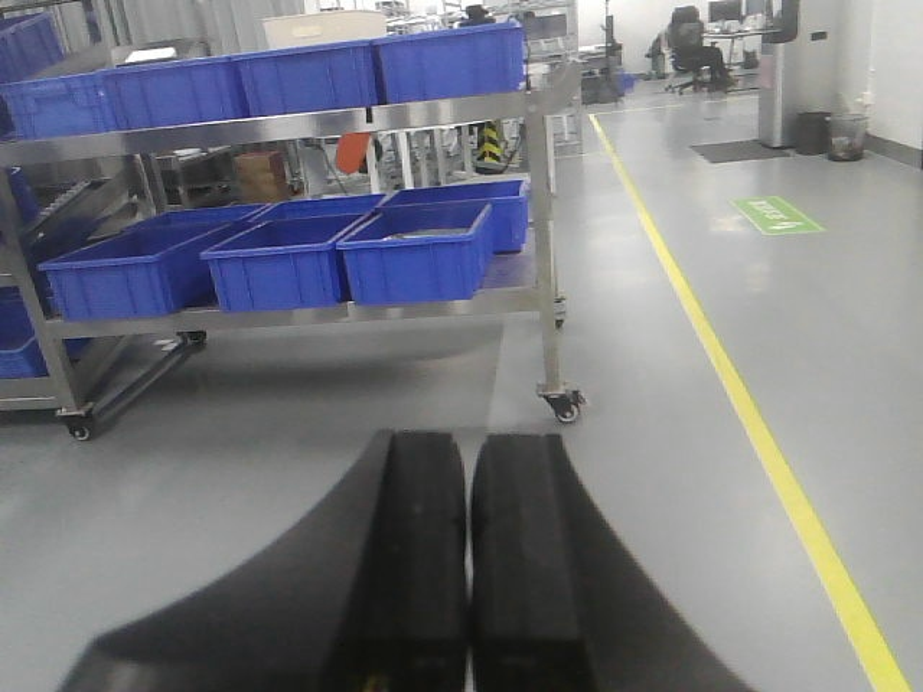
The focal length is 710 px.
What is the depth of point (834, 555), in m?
1.36
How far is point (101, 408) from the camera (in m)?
2.20
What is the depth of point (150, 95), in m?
1.80
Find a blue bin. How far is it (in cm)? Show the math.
Pixel: (469, 61)
Endpoints: (380, 71), (523, 55)
Size in pixels = sqrt((523 - 380)^2 + (71 - 55)^2) = 144 px
Real size: about 34.0 cm
Depth = focal length * real size / size in pixels = 710 * 34.0 / 144 = 167.6 cm
